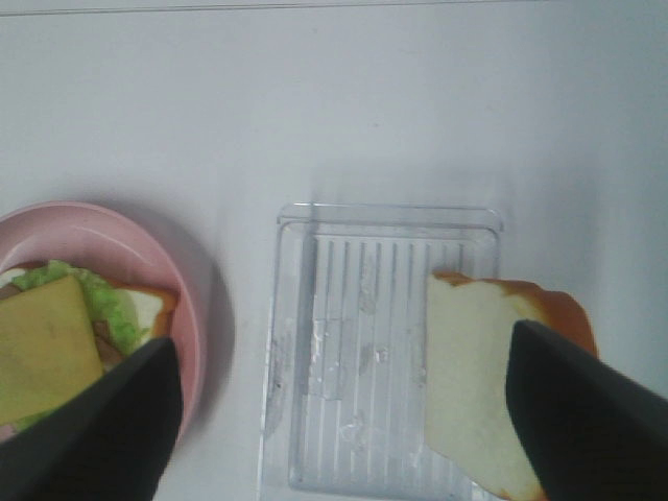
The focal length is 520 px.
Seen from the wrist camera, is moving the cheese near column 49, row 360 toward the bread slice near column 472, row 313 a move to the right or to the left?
Right.
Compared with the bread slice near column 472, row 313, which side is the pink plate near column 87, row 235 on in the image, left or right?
Left.
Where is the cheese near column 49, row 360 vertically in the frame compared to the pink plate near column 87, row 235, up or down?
Down.
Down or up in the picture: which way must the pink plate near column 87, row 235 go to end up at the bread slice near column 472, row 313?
Down.
